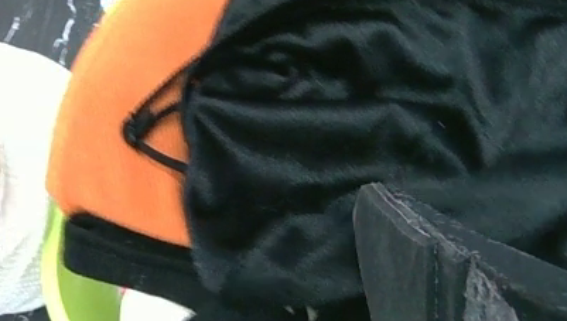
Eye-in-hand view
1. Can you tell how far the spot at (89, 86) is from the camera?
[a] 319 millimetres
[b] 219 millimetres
[b] 219 millimetres
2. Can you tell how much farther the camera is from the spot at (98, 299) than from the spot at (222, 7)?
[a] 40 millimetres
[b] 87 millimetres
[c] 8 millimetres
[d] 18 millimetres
[b] 87 millimetres
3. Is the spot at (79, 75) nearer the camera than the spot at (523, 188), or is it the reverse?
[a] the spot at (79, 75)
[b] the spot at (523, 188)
[b] the spot at (523, 188)
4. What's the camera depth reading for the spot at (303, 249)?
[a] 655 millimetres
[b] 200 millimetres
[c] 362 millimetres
[b] 200 millimetres
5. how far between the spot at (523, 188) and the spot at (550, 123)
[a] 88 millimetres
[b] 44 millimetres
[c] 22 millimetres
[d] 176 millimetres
[c] 22 millimetres
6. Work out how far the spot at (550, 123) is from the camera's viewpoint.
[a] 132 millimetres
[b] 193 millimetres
[b] 193 millimetres
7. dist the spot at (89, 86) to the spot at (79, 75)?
6 millimetres.
